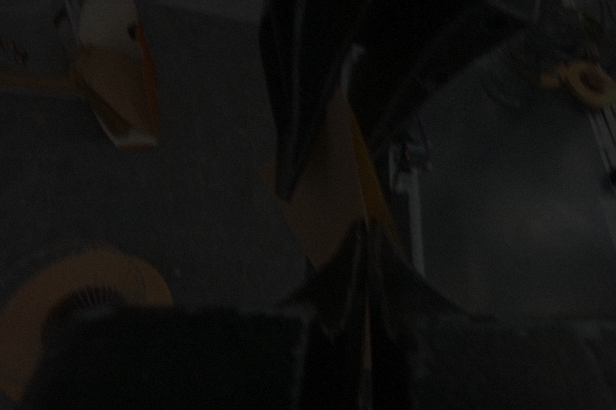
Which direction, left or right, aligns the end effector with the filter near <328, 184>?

left

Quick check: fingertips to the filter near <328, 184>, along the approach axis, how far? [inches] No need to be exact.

~1 in

